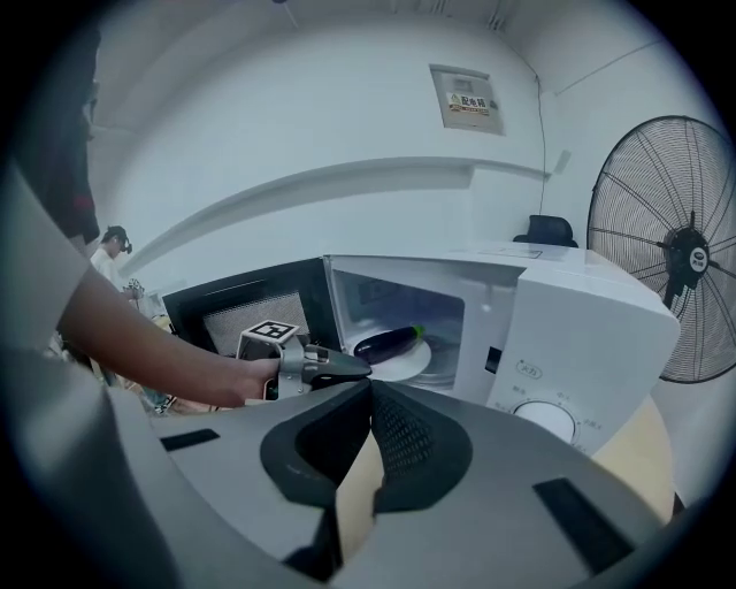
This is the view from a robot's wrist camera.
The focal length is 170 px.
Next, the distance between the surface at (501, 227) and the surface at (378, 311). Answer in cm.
Estimated: 113.5cm.

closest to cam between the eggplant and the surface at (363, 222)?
Closer: the eggplant

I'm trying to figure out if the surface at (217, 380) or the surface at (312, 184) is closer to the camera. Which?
I'd say the surface at (217, 380).

